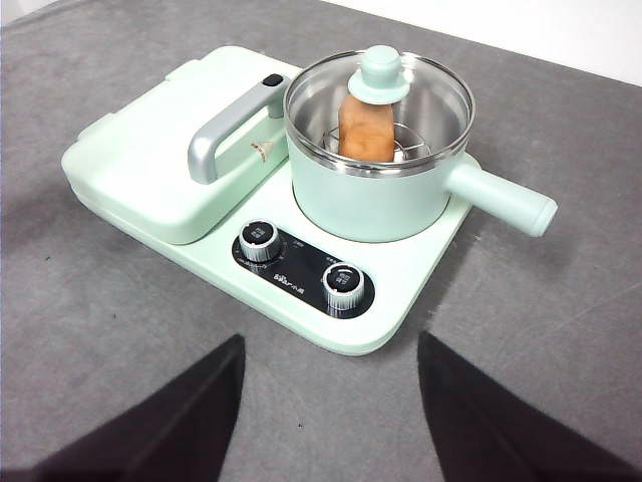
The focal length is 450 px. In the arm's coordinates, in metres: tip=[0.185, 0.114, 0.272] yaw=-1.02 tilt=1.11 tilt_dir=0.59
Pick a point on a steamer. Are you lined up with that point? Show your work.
Steamer: at (373, 196)
Spot straight below the gripper: below the picture
Gap right in the picture ≈ 0.026 m
Gap up in the picture ≈ 0.201 m
Picture right, in the arm's axes = (cos(yaw), sin(yaw)) = (cos(-1.02), sin(-1.02)) = (0.523, -0.852)
Picture up, in the arm's axes = (-sin(yaw), cos(yaw)) = (0.852, 0.523)
Move = gap right * picture right + gap up * picture up = 0.026 * (0.523, -0.852) + 0.201 * (0.852, 0.523) = (0.185, 0.083) m
New position = tip + move = (0.185, 0.114) + (0.185, 0.083) = (0.370, 0.197) m
Distance to move = sqrt(0.185^2 + 0.083^2) = 0.203 m
Lined up (within 0.02 m)? 0.203 >= 0.02, so no
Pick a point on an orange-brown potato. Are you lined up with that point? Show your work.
Orange-brown potato: at (365, 132)
Spot straight below the gripper: below the picture
Gap right in the picture ≈ 0.022 m
Gap up in the picture ≈ 0.254 m
Picture right, in the arm's axes = (cos(yaw), sin(yaw)) = (cos(-1.02), sin(-1.02)) = (0.523, -0.852)
Picture up, in the arm's axes = (-sin(yaw), cos(yaw)) = (0.852, 0.523)
Move = gap right * picture right + gap up * picture up = 0.022 * (0.523, -0.852) + 0.254 * (0.852, 0.523) = (0.228, 0.114) m
New position = tip + move = (0.185, 0.114) + (0.228, 0.114) = (0.413, 0.228) m
Distance to move = sqrt(0.228^2 + 0.114^2) = 0.255 m
Lined up (within 0.02 m)? 0.255 >= 0.02, so no
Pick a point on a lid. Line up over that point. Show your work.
Lid: at (381, 95)
Spot straight below the gripper: below the picture
Gap right in the picture ≈ 0.035 m
Gap up in the picture ≈ 0.259 m
Picture right, in the arm's axes = (cos(yaw), sin(yaw)) = (cos(-1.02), sin(-1.02)) = (0.523, -0.852)
Picture up, in the arm's axes = (-sin(yaw), cos(yaw)) = (0.852, 0.523)
Move = gap right * picture right + gap up * picture up = 0.035 * (0.523, -0.852) + 0.259 * (0.852, 0.523) = (0.239, 0.106) m
New position = tip + move = (0.185, 0.114) + (0.239, 0.106) = (0.424, 0.220) m
Distance to move = sqrt(0.239^2 + 0.106^2) = 0.261 m
Already lined up (within 0.02 m)? 0.261 >= 0.02, so no
